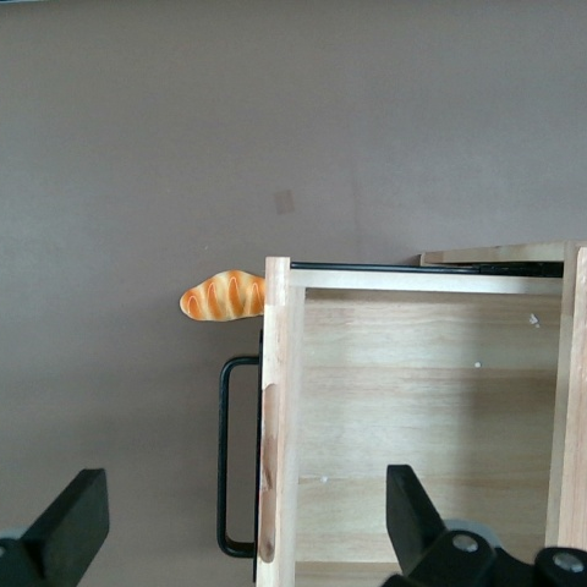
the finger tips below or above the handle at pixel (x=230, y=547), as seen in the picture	Above.
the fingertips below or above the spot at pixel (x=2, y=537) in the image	Above.
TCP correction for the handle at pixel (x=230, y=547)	Left by 26 millimeters / down by 183 millimeters.
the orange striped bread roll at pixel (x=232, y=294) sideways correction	Left by 43 millimeters.
